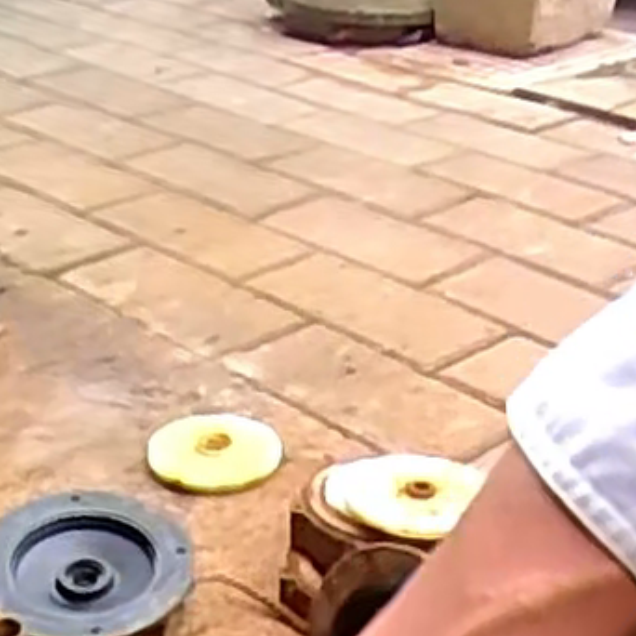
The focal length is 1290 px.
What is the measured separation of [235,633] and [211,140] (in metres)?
1.593

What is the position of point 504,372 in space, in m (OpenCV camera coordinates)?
(0.206, 0.061, 1.408)

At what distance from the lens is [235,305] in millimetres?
1587

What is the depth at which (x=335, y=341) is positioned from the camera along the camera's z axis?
1.475 metres

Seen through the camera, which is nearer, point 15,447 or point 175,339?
point 15,447

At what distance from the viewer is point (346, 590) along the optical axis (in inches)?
33.09

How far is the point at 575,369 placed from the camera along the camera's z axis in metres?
0.298

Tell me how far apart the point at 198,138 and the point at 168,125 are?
126mm

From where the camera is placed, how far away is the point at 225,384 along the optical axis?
1363mm

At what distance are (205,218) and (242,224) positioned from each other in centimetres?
5.7

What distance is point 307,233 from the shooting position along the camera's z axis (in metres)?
1.865

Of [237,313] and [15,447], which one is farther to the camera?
[237,313]

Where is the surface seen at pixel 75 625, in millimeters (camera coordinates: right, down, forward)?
(-162, 206, 862)

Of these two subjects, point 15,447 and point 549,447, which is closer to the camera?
point 549,447

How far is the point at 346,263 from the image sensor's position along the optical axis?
5.688 feet

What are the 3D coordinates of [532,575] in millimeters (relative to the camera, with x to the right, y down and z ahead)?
(46, 55, 270)

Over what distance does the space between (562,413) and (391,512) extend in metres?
0.685

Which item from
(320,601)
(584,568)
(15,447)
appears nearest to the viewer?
(584,568)

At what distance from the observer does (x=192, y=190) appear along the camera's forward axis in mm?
2060

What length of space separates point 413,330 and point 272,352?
0.169 metres

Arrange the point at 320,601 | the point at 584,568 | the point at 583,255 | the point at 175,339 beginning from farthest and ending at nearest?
the point at 583,255 > the point at 175,339 > the point at 320,601 > the point at 584,568

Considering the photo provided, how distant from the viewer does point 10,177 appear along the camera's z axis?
2.114 metres

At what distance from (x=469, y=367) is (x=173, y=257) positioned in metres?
0.514
